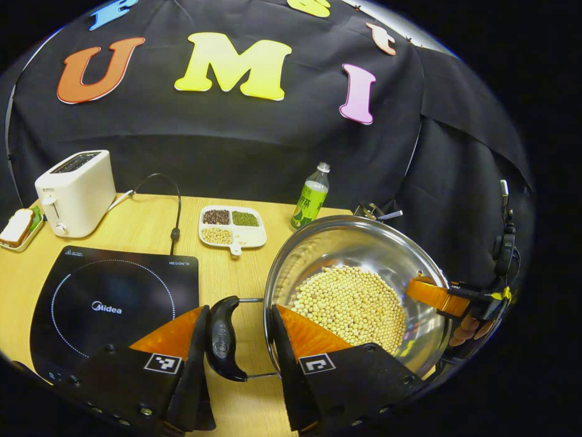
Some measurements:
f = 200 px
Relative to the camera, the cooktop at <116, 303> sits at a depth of 165 mm.
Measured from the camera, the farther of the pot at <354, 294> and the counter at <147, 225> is the counter.
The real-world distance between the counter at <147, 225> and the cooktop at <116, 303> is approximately 247 mm.
